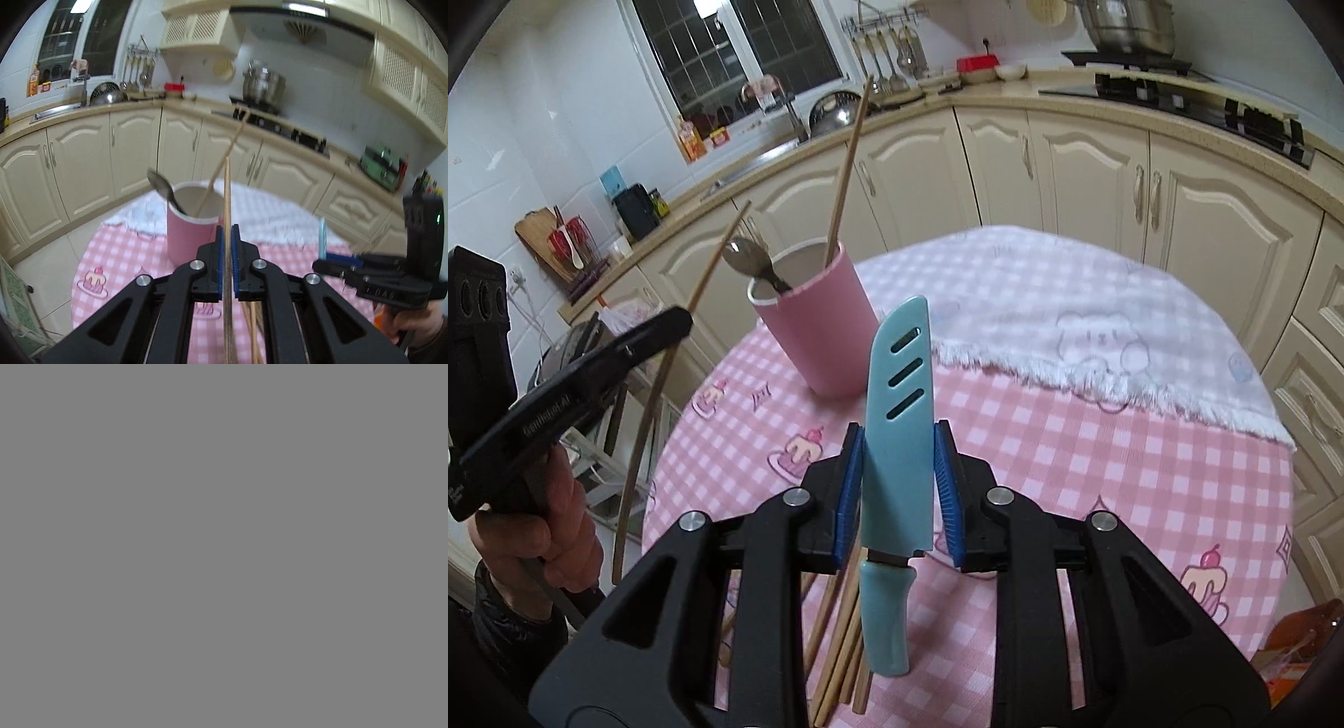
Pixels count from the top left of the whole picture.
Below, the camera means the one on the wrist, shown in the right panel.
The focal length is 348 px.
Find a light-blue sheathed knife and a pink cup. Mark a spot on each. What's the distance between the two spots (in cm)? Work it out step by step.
Light-blue sheathed knife: pixel (899, 414), depth ≈ 11.6 cm
Pink cup: pixel (821, 337), depth ≈ 24.0 cm
Gap in the image plane ≈ 6.2 cm
Depth gap = 24.0 - 11.6 = 12.4 cm
Total distance = sqrt(gap in the image plane^2 + depth gap^2) = sqrt(6.2^2 + 12.4^2) = 13.9 cm
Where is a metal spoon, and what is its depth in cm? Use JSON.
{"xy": [747, 260], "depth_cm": 25.2}
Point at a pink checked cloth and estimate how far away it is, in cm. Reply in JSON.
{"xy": [1092, 476], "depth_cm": 17.7}
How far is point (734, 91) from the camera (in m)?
1.209
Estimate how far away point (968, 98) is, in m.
0.950
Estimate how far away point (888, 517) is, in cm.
10.5
